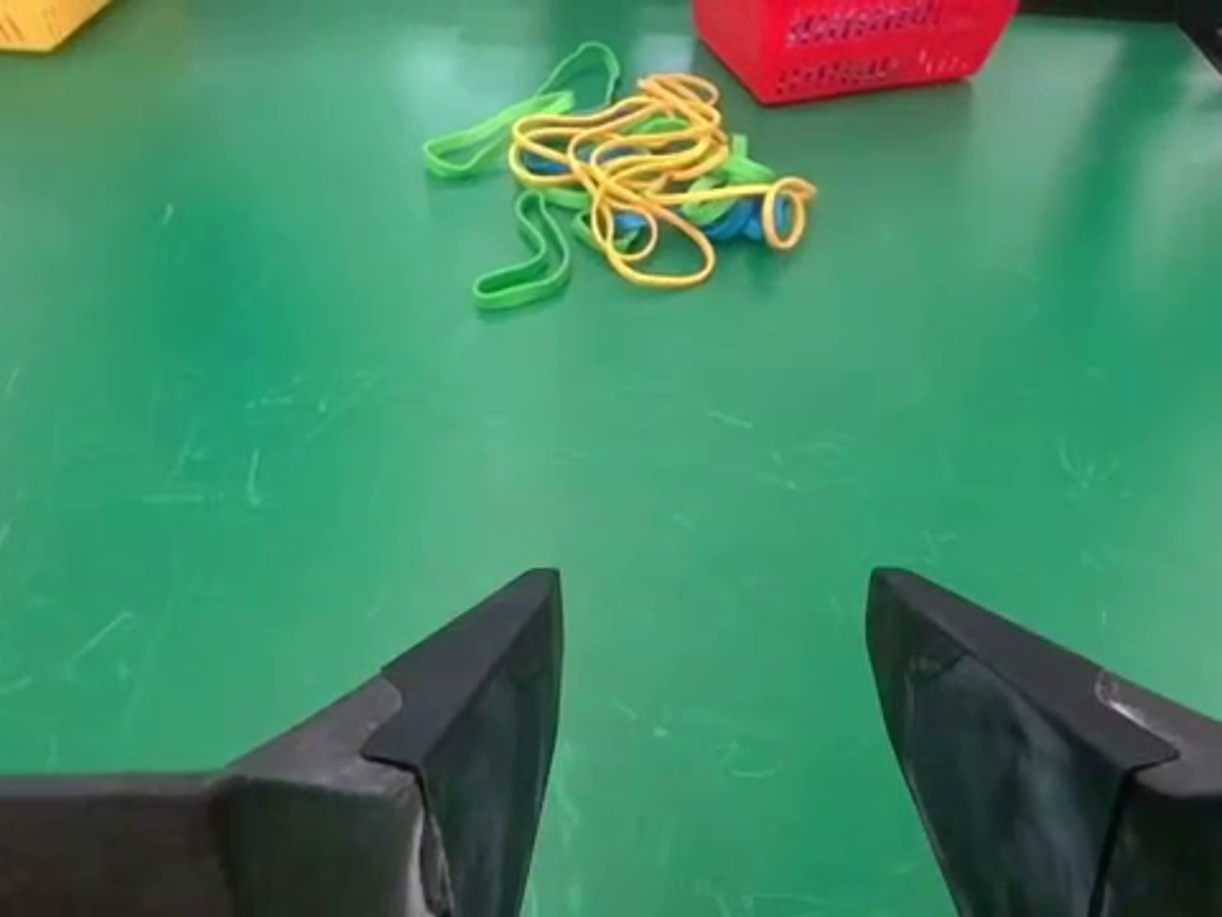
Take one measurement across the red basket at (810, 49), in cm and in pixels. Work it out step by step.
Real size ≈ 13.7 cm
Edge pixels: (714, 52), (989, 52)
Apparent size = 989 - 714 = 275 px
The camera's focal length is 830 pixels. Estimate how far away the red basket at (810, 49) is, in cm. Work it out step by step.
Distance from the camera = focal length × real size / apparent size = 830 × 13.7 / 275 = 41.3 cm
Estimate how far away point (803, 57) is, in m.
0.380
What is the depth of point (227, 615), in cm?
21.0
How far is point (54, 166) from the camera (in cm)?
34.4
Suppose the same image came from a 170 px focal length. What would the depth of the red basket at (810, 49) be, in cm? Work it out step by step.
Distance from the camera = focal length × real size / apparent size = 170 × 13.7 / 275 = 8.5 cm
